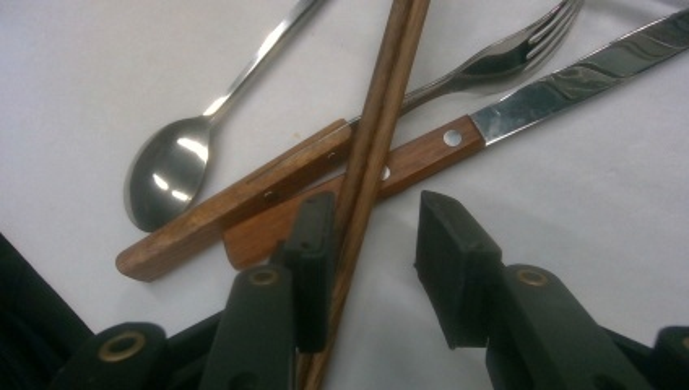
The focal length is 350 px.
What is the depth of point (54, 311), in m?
0.15
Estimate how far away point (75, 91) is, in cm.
17.8
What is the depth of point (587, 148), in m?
0.12
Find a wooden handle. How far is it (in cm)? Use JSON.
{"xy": [166, 247], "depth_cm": 12.6}
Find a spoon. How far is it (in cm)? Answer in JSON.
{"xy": [171, 161], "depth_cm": 15.0}
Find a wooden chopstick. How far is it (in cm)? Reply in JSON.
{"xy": [371, 142], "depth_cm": 12.1}
